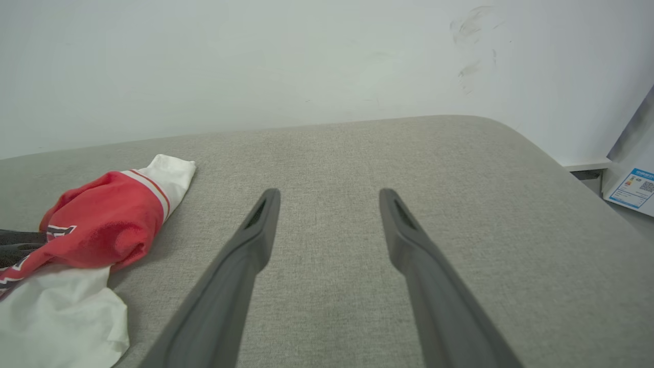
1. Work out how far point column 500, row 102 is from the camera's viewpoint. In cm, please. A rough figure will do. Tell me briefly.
Point column 500, row 102 is at a depth of 62 cm.
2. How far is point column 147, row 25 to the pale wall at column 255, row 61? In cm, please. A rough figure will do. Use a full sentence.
The real-world distance between point column 147, row 25 and the pale wall at column 255, row 61 is approximately 22 cm.
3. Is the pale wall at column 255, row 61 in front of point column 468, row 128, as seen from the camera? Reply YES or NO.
NO
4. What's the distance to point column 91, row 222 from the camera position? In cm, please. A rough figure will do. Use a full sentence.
Relative to the camera, point column 91, row 222 sits at a depth of 20 cm.
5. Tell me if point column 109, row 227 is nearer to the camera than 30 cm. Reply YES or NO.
YES
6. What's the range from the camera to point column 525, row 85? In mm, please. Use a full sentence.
In this image, the depth of point column 525, row 85 is roughly 591 mm.
